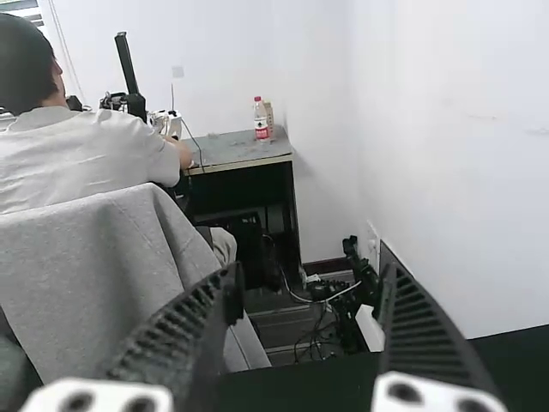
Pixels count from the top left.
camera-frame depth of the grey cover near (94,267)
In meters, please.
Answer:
0.559 meters.
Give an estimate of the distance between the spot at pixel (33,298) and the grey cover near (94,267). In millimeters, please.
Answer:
92 millimeters.
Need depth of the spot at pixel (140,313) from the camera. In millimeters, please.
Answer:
604 millimeters.
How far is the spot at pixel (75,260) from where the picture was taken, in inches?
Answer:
21.7 inches.
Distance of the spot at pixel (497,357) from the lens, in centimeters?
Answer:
46.8 centimeters.
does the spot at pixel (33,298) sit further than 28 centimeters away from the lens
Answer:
Yep.
